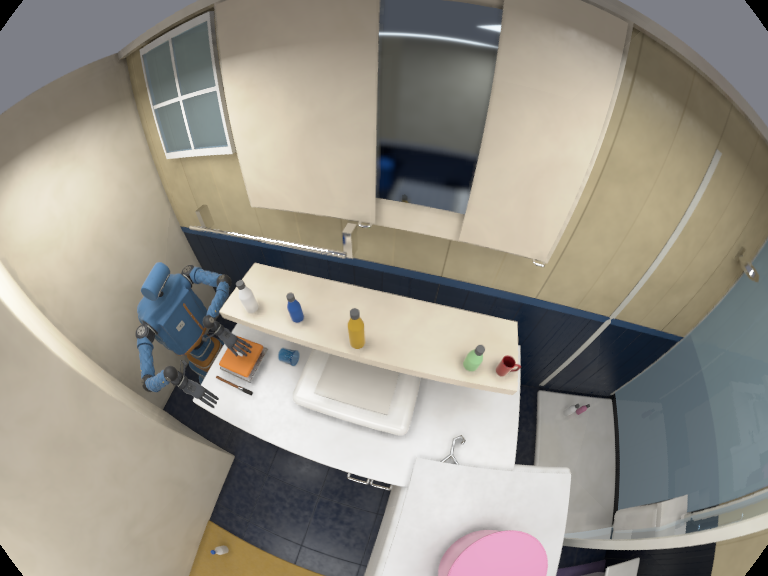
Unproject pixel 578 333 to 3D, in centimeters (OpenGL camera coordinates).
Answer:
(136.8, -32.0, -160.9)

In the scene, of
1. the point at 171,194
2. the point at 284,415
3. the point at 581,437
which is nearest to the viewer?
the point at 284,415

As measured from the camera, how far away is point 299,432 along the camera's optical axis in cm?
123.7

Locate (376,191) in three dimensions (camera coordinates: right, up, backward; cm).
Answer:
(-3.0, 39.0, -107.9)

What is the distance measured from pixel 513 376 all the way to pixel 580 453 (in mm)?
1775

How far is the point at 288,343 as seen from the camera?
158.2 centimetres

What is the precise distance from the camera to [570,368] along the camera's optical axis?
1.929 m

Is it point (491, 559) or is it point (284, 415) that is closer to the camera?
point (491, 559)

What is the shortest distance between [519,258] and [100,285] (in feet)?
8.895

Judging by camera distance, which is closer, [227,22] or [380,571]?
[227,22]

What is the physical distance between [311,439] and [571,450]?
219.7cm

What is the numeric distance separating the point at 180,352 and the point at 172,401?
44.70 inches

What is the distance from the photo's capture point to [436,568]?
776 mm

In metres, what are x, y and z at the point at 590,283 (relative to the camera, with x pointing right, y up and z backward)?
(1.187, 0.026, -1.295)

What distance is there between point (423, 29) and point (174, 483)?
2491 millimetres

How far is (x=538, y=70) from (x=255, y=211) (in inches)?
65.13

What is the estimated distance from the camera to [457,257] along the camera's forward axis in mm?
1461

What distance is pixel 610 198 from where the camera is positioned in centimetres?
92.8

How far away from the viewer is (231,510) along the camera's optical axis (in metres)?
1.457

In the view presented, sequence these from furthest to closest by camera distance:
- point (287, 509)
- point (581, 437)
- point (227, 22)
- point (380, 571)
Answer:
point (581, 437)
point (287, 509)
point (380, 571)
point (227, 22)

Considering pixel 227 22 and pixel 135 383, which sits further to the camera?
pixel 135 383

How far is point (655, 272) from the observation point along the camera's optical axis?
106.5 cm

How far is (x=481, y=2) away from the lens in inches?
18.48
